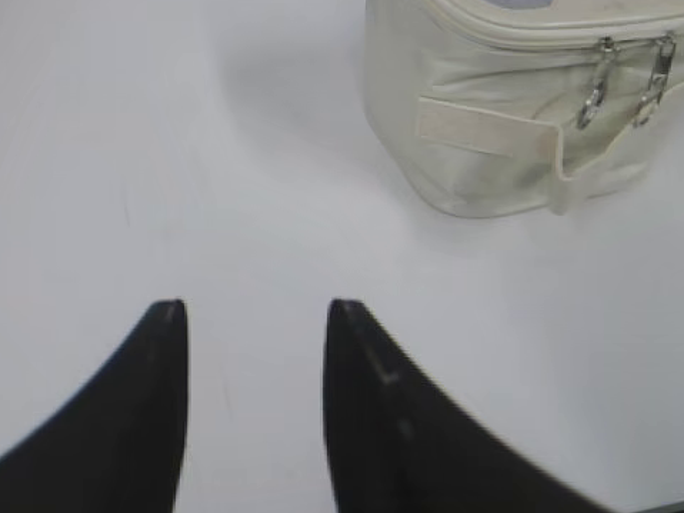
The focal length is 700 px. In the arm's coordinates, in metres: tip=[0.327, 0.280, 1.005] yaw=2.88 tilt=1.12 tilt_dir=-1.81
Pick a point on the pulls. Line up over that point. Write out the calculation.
Pulls: at (659, 63)
Going straight down, the gripper lands: below the picture
Offset right in the picture ≈ 0.182 m
Offset up in the picture ≈ 0.198 m
Picture right, in the arm's axes = (cos(yaw), sin(yaw)) = (cos(2.88), sin(2.88)) = (-0.966, 0.259)
Picture up, in the arm's axes = (-sin(yaw), cos(yaw)) = (-0.259, -0.966)
Move = offset right * picture right + offset up * picture up = 0.182 * (-0.966, 0.259) + 0.198 * (-0.259, -0.966) = (-0.227, -0.144) m
New position = tip + move = (0.327, 0.280) + (-0.227, -0.144) = (0.100, 0.136) m
Length of the move = sqrt((-0.227)^2 + (-0.144)^2) = 0.269 m
Lined up before moving (within 0.02 m)? 0.269 >= 0.02, so no
